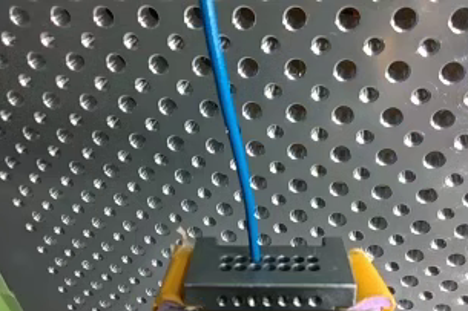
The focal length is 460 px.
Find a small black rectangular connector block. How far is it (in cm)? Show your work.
Location: (299, 279)
Edge pixels: (187, 273), (352, 273)
Size in pixels = 352 − 187 = 165 px
True size ≈ 3.9 cm
Depth = focal length × true size / size in pixels = 460 × 3.9 / 165 = 10.9 cm
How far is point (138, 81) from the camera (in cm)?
21.1
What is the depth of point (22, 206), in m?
0.28
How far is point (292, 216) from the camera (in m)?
0.24
